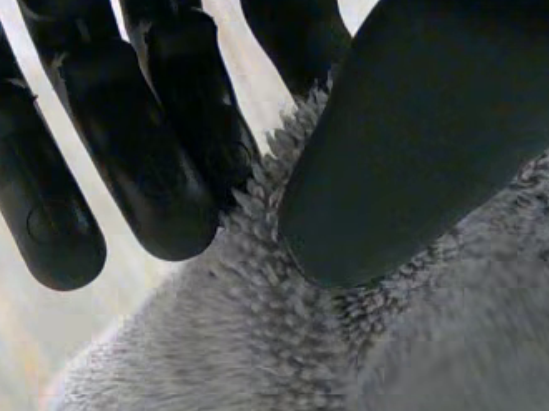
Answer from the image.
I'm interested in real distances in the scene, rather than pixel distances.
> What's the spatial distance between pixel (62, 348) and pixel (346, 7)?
45.3 centimeters
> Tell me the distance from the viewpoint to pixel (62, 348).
59.0 centimeters
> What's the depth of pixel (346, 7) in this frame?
71.2 centimeters
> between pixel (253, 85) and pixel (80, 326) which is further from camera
pixel (253, 85)
